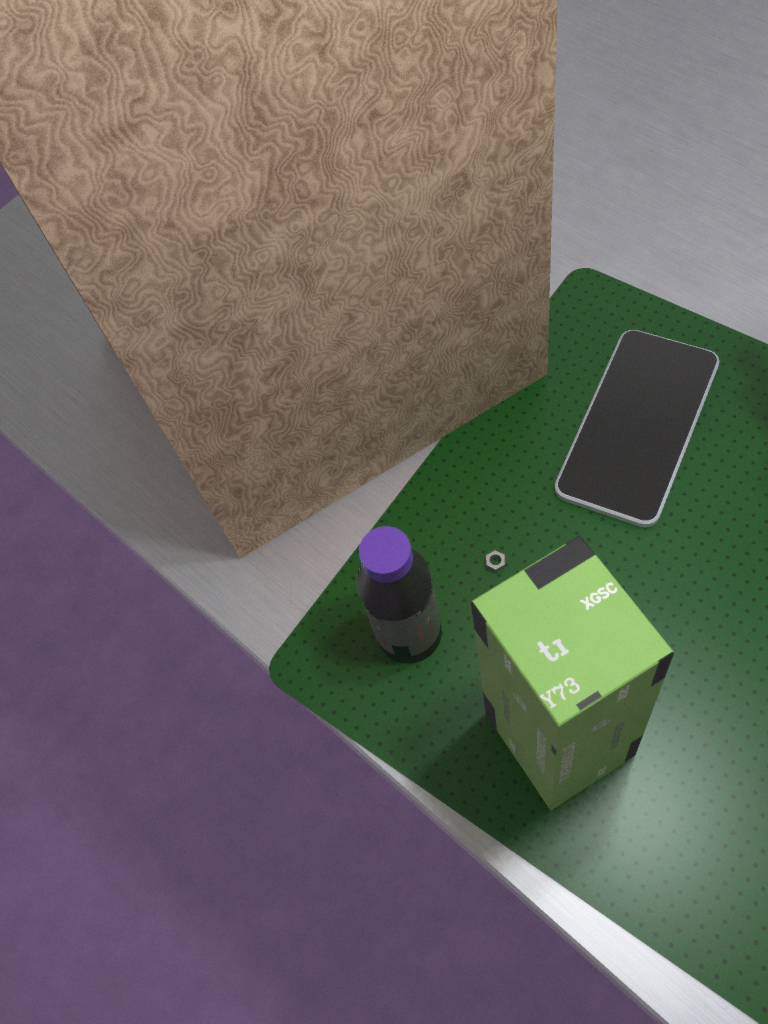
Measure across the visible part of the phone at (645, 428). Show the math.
Physical size ≈ 7.6 cm
Edges: (589, 407), (687, 445)
Size in the image = √((687 - 589)² + (445 - 407)²) = 105 px
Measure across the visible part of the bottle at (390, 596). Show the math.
Physical size ≈ 4.3 cm
Edges: (363, 603), (432, 586)
Size in the image = √((432 - 363)² + (603 - 586)²) = 71 px
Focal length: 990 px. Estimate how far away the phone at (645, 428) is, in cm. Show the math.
Distance = focal length · physical size / size in the image = 990 · 7.6 / 105 = 71.7 cm
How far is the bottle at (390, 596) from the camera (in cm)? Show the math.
Distance = focal length · physical size / size in the image = 990 · 4.3 / 71 = 60.0 cm
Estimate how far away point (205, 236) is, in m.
0.48
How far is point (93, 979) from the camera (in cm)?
128.5
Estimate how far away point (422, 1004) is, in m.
1.22
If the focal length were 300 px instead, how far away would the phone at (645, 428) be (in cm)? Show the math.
Distance = focal length · physical size / size in the image = 300 · 7.6 / 105 = 21.7 cm
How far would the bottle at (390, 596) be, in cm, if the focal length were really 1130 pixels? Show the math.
Distance = focal length · physical size / size in the image = 1130 · 4.3 / 71 = 68.4 cm
